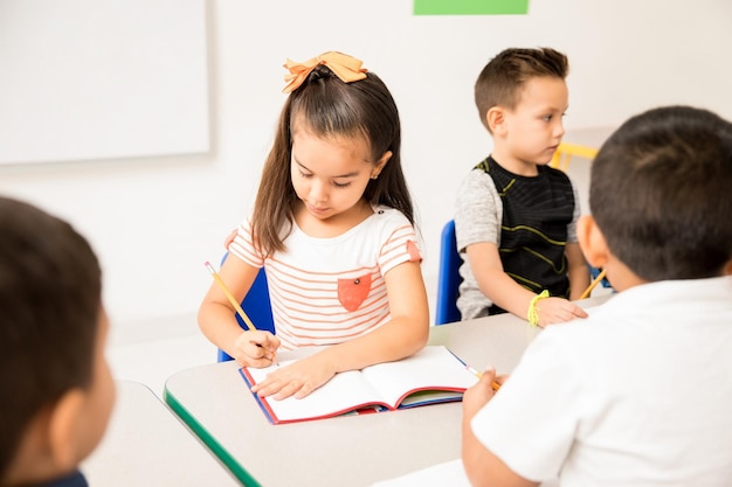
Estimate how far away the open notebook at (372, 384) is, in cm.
125.7
